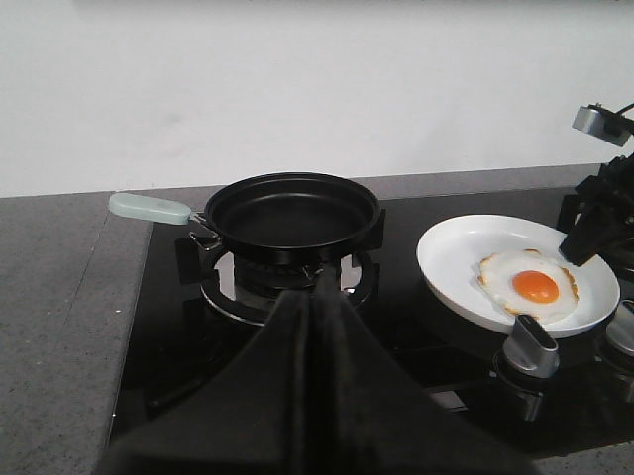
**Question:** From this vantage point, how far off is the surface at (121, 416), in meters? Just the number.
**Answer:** 0.344

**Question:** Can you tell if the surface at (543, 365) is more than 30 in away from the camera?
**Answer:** no

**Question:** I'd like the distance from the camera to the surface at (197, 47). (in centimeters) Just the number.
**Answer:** 63.7

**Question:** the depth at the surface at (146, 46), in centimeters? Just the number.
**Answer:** 62.4

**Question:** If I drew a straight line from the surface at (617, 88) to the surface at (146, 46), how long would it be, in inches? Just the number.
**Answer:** 29.0

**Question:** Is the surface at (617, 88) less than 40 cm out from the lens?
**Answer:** no

